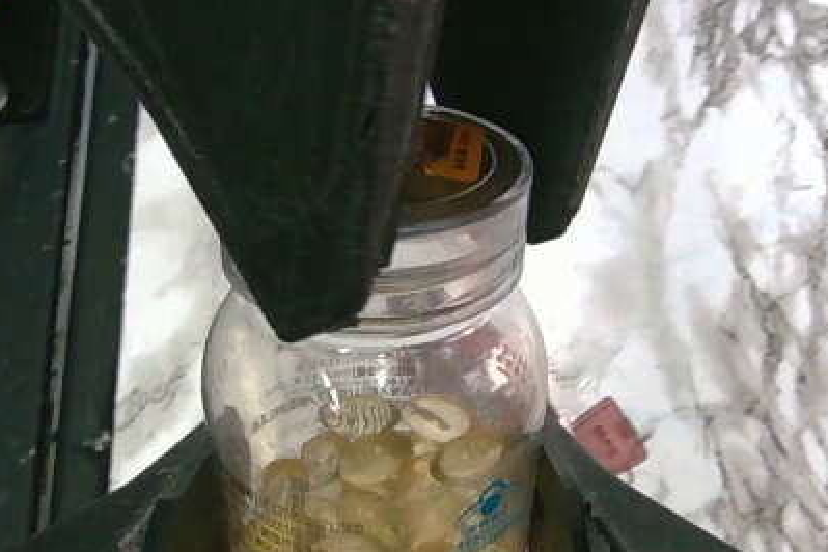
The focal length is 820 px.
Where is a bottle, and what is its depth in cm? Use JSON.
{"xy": [376, 445], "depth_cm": 10.3}
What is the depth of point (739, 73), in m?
0.410
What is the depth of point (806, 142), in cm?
39.8
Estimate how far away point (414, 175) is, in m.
0.094
